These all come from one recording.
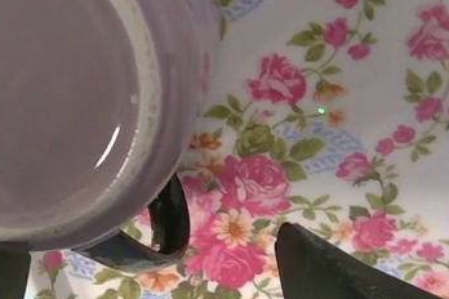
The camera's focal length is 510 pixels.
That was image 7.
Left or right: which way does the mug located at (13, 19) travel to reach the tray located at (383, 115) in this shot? right
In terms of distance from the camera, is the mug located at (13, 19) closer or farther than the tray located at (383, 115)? closer
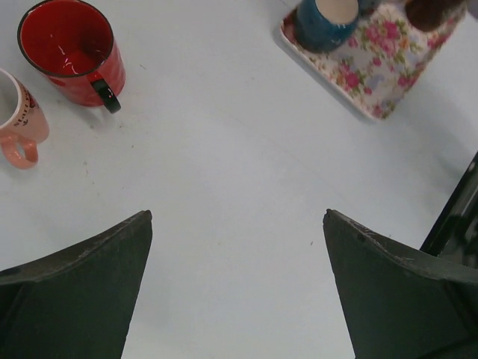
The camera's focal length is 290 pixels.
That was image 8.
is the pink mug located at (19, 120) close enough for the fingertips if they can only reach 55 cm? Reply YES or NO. YES
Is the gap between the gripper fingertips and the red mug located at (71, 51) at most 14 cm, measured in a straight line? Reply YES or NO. NO
